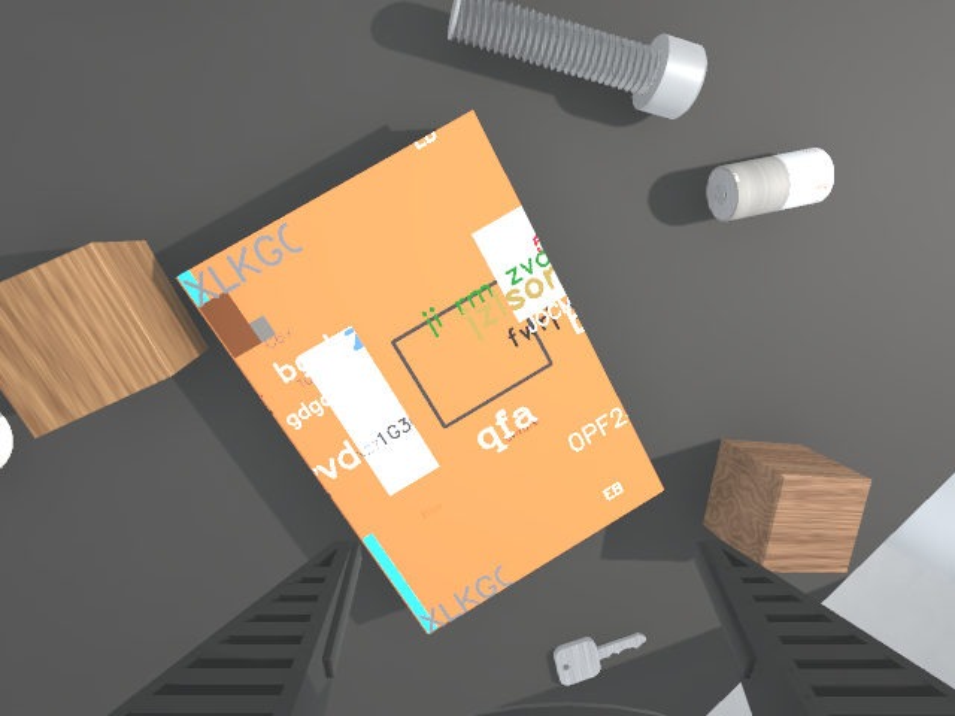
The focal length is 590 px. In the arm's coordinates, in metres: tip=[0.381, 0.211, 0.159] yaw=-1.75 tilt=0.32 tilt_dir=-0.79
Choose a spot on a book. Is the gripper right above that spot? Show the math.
Book: at (430, 372)
Going straight down, the gripper lands at: (449, 394)
Error right in the picture ≈ -0.008 m
Error up in the picture ≈ 0.011 m
Picture right, in the arm's axes = (cos(yaw), sin(yaw)) = (cos(-1.75), sin(-1.75)) = (-0.178, -0.984)
Picture up, in the arm's axes = (-sin(yaw), cos(yaw)) = (0.984, -0.178)
Move = error right × picture right + error up × picture up = -0.008 × (-0.178, -0.984) + 0.011 × (0.984, -0.178) = (0.012, 0.006) m
New position = tip + move = (0.381, 0.211) + (0.012, 0.006) = (0.393, 0.217) m
Distance to move = √(0.012² + 0.006²) = 0.013 m
Lined up (within 0.02 m)? 0.013 < 0.02, so yes
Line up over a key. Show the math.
Key: at (588, 657)
Going straight down, the gripper lands at: (449, 394)
Error right in the picture ≈ 0.081 m
Error up in the picture ≈ -0.165 m
Picture right, in the arm's axes = (cos(yaw), sin(yaw)) = (cos(-1.75), sin(-1.75)) = (-0.178, -0.984)
Picture up, in the arm's axes = (-sin(yaw), cos(yaw)) = (0.984, -0.178)
Move = error right × picture right + error up × picture up = 0.081 × (-0.178, -0.984) + (-0.165) × (0.984, -0.178) = (-0.177, -0.050) m
New position = tip + move = (0.381, 0.211) + (-0.177, -0.050) = (0.204, 0.161) m
Distance to move = √((-0.177)² + (-0.050)²) = 0.184 m
Lined up before the move (within 0.02 m)? 0.184 ≥ 0.02, so no
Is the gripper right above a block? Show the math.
Block: at (90, 333)
Going straight down, the gripper lands at: (449, 394)
Error right in the picture ≈ -0.130 m
Error up in the picture ≈ 0.036 m
Picture right, in the arm's axes = (cos(yaw), sin(yaw)) = (cos(-1.75), sin(-1.75)) = (-0.178, -0.984)
Picture up, in the arm's axes = (-sin(yaw), cos(yaw)) = (0.984, -0.178)
Move = error right × picture right + error up × picture up = -0.130 × (-0.178, -0.984) + 0.036 × (0.984, -0.178) = (0.059, 0.122) m
New position = tip + move = (0.381, 0.211) + (0.059, 0.122) = (0.440, 0.333) m
Distance to move = √(0.059² + 0.122²) = 0.136 m
Lined up (within 0.02 m)? 0.136 ≥ 0.02, so no
